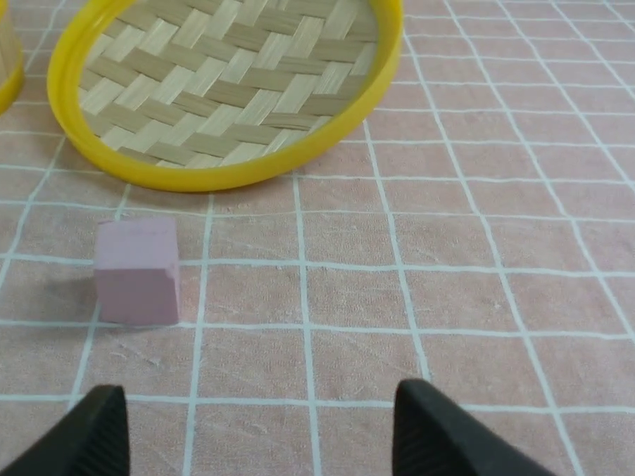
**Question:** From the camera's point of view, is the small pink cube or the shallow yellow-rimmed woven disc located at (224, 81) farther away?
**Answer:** The shallow yellow-rimmed woven disc

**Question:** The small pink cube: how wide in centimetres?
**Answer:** 3.5 centimeters

